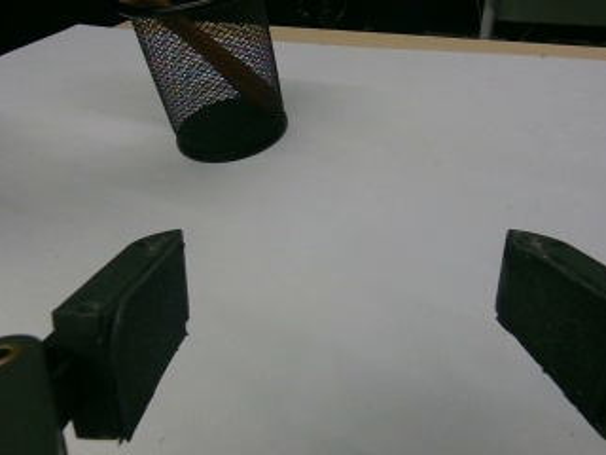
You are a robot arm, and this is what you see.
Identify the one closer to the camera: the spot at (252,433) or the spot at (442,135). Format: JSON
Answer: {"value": "spot at (252,433)"}
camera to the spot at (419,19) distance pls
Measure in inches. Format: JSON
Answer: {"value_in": 64.5}
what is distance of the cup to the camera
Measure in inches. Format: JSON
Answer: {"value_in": 9.7}
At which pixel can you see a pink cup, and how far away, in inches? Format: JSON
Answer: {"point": null, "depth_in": null}
